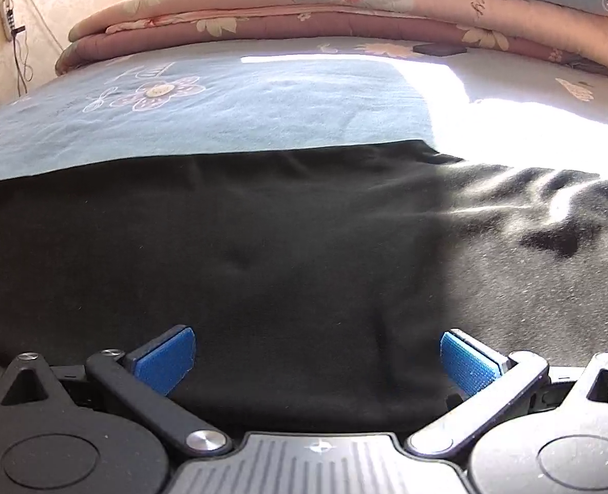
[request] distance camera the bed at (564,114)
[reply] approx. 43.3 cm
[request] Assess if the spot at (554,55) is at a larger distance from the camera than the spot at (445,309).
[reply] yes
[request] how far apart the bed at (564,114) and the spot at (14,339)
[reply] approx. 65.8 cm
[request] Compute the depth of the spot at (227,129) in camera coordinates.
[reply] approx. 41.5 cm
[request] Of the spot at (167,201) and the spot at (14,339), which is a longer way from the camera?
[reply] the spot at (167,201)
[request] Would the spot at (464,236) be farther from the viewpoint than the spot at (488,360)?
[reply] yes
